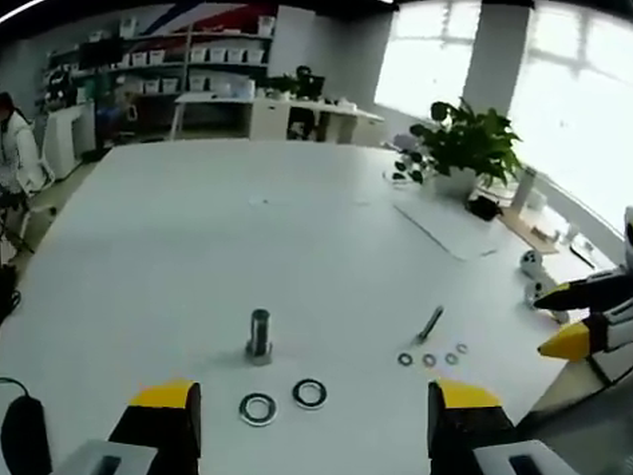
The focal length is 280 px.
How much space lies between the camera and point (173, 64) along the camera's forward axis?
13.484 ft

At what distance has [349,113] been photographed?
322.4 cm

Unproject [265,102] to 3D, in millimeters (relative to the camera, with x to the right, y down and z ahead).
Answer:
(-528, -1447, 2745)

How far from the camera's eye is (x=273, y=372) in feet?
0.892

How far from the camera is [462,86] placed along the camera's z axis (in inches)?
101.53

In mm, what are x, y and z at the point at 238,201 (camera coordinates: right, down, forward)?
(-165, -79, 589)

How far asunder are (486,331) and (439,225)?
0.356 meters

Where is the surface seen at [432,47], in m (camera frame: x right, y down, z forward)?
(1.590, -2.642, 3.013)

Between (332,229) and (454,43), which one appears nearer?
(332,229)

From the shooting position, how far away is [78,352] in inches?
8.67

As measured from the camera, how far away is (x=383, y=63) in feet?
12.961

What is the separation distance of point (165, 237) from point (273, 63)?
5.508m

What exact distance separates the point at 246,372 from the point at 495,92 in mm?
3159

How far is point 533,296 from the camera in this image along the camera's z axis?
448 mm

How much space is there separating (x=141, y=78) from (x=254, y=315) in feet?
19.181

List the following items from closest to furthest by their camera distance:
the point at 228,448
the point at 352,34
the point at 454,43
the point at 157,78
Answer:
1. the point at 228,448
2. the point at 454,43
3. the point at 157,78
4. the point at 352,34

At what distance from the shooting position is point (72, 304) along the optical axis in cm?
27.1

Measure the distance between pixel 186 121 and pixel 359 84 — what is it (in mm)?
3253

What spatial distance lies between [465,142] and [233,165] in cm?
73.5

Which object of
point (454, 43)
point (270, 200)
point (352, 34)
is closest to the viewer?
point (270, 200)

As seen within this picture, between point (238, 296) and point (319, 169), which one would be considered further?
point (319, 169)

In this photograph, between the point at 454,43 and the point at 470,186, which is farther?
the point at 454,43

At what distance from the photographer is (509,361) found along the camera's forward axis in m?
0.324
